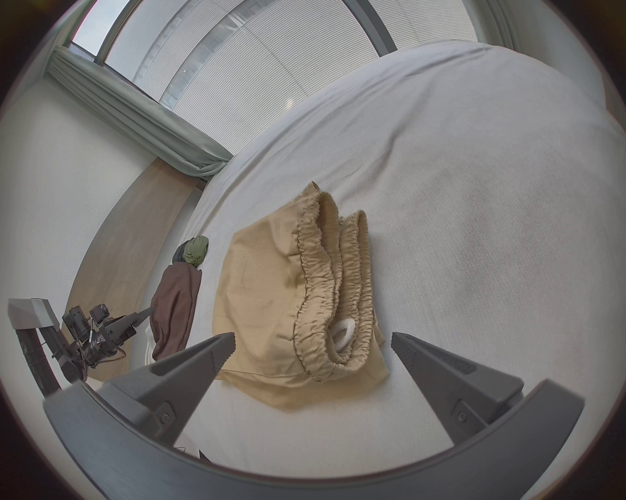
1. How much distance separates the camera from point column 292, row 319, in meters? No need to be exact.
0.12
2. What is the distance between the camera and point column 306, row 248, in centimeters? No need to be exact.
15
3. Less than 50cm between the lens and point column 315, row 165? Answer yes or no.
Yes
